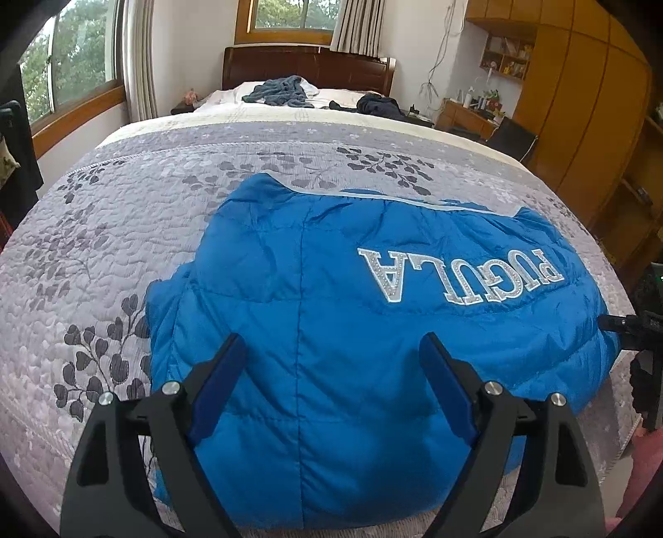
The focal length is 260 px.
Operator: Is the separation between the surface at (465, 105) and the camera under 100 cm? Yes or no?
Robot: No.
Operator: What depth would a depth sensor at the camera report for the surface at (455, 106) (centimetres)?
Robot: 211.5 cm or so.
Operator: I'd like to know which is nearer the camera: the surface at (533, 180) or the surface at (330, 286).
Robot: The surface at (330, 286) is in front.
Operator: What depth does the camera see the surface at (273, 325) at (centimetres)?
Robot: Close to 13.1 cm.
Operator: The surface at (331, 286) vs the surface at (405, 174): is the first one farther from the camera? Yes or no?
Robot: No.
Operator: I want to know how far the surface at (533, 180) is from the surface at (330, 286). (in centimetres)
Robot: I'd say 83.4 cm.
